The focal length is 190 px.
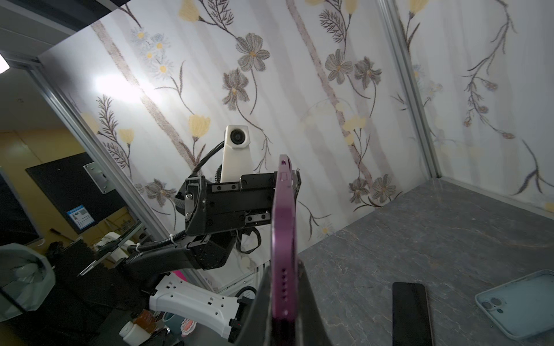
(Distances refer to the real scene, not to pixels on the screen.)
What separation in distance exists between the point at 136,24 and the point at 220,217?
65.5 centimetres

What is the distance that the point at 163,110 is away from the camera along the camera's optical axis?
63.9 centimetres

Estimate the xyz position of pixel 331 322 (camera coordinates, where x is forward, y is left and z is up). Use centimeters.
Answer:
(49.8, -11.8, -37.3)

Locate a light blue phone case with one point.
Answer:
(521, 306)

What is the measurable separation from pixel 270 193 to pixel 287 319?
0.23m

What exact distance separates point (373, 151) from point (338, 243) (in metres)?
0.35

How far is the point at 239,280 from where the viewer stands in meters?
0.80

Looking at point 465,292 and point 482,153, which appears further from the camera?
point 482,153

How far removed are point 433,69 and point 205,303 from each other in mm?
878

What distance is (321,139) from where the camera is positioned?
728 millimetres

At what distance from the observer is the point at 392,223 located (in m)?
0.67

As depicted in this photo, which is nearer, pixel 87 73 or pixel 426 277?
pixel 426 277

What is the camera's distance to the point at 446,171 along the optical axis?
0.74 meters

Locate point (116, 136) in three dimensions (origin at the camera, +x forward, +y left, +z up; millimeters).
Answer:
(642, 552, 91)

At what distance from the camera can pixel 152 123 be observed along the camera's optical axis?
64.5cm

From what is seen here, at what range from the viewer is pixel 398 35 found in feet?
2.11

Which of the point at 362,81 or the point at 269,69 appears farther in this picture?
the point at 362,81

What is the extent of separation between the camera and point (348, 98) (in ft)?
2.31
